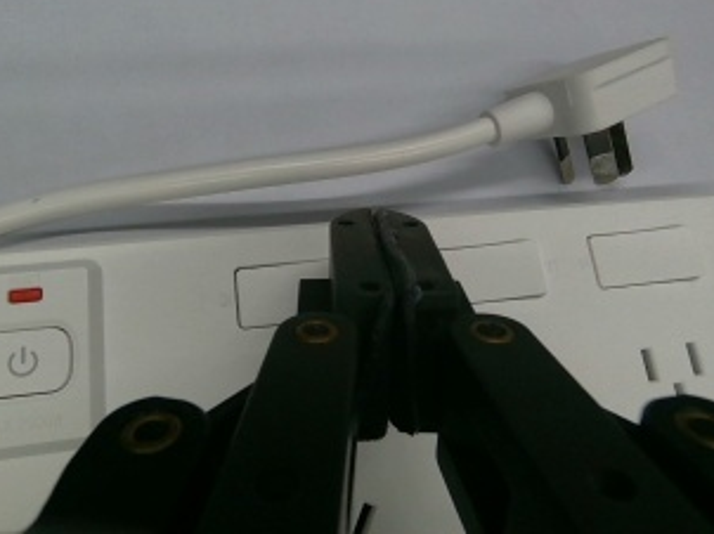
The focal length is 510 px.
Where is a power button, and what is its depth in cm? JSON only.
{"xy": [22, 360], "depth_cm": 10.3}
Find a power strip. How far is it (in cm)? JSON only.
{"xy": [660, 289], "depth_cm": 12.8}
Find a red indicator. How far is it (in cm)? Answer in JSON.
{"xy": [27, 294], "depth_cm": 10.7}
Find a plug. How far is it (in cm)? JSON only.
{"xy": [601, 90], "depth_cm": 13.0}
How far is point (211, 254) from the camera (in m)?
0.116
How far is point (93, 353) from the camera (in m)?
0.106
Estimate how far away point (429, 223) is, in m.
0.125
